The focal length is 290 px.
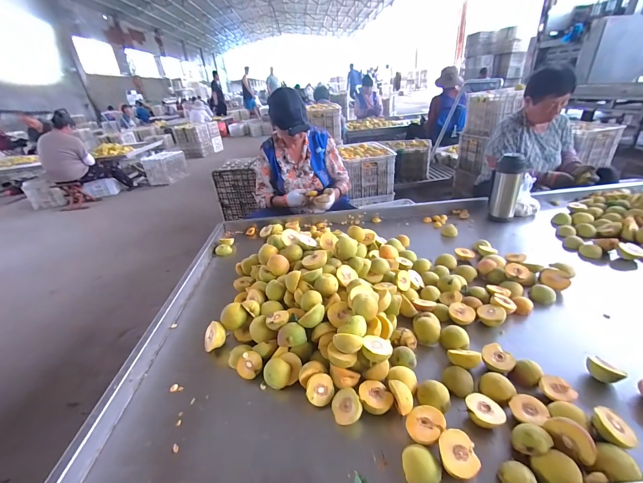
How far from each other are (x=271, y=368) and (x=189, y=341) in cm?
37.5

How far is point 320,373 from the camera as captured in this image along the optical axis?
59.4cm

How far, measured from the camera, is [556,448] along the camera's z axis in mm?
458

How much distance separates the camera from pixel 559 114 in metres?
1.31

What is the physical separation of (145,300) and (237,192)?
82.7 centimetres

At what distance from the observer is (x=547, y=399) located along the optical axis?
21.14 inches

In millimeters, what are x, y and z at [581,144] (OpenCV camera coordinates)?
(1402, -521, 1585)

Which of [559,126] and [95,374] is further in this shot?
[559,126]

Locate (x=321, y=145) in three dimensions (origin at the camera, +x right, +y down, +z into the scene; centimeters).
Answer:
(-0.1, -45.7, 139.8)

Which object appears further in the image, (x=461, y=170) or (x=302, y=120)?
(x=461, y=170)

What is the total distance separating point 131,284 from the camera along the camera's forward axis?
1.62 metres

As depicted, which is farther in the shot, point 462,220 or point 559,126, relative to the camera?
point 559,126

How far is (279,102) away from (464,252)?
92.6cm

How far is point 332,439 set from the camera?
0.52 meters

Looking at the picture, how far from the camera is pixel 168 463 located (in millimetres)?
515

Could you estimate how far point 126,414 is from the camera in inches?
23.85

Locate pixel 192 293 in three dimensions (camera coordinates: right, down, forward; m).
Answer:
(-0.413, 0.167, 0.945)

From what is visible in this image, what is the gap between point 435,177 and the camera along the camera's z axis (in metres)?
2.18

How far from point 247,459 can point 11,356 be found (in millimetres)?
1408

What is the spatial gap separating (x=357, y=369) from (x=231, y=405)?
0.27m

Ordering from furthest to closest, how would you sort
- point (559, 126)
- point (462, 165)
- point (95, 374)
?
point (462, 165) → point (559, 126) → point (95, 374)

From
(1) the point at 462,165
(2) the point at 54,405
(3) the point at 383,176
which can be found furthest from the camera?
(1) the point at 462,165

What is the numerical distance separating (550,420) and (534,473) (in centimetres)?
8.4
